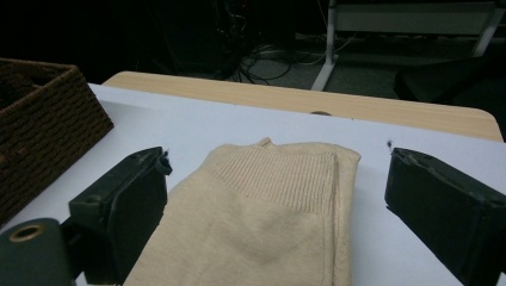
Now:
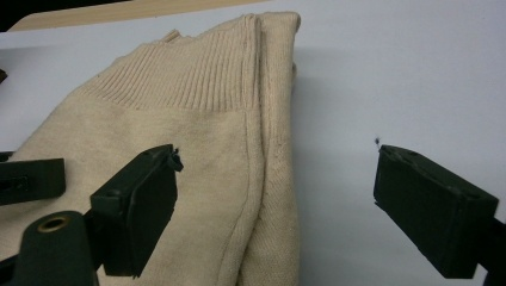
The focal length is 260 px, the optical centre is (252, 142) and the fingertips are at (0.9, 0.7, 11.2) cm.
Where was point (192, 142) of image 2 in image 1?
[286, 229]
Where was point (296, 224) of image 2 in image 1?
out of view
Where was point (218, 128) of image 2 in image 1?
[303, 222]
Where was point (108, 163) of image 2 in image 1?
[228, 232]
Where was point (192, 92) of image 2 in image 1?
[288, 195]
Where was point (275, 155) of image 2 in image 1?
[341, 250]
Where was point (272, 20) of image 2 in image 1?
[343, 155]
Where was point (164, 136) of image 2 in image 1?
[268, 222]
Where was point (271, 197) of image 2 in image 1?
[338, 278]
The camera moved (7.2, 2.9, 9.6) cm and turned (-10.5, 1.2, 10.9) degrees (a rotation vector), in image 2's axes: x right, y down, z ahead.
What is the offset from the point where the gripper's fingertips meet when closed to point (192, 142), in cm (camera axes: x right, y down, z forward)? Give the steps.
In image 1: (286, 229)
Lens distortion: small
Corrected for the turn = (286, 229) rotated by (10.5, -1.2, -10.9) degrees = (290, 172)
Parallax in x = 290 - 192 = 98 px
Pixels from centre = 290 - 252 = 38 px
Depth = (focal length * move right - pixels from centre * move ahead) / parallax = (260 * 7.2 - 38 * 9.6) / 98 = (1872 - 364.8) / 98 = 1507.2 / 98 = 15.4 cm
Right of the camera = (x - centre x) * depth / focal length = (192 - 252) * 15.4 / 260 = -3.6 cm
Down from the camera = (y - centre y) * depth / focal length = (142 - 142) * 15.4 / 260 = 0.0 cm
From the fingertips = (right, down, depth) - fingertips = (-3.6, 0.0, 15.4) - (0.9, 0.7, 11.2) = (-4.5, -0.7, 4.2) cm
Is that point where the fingertips would close? no
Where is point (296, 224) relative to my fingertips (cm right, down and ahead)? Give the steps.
In image 1: out of view, so can't triangulate
Depth by eye: about 12.6 cm
Right of the camera = (x - centre x) * depth / focal length = (296 - 252) * 12.6 / 260 = 2.1 cm
Down from the camera = (y - centre y) * depth / focal length = (224 - 142) * 12.6 / 260 = 4.0 cm
From the fingertips = (right, down, depth) - fingertips = (2.1, 4.0, 12.6) - (0.9, 0.7, 11.2) = (1.2, 3.3, 1.4) cm
Is that point where the fingertips would close? no
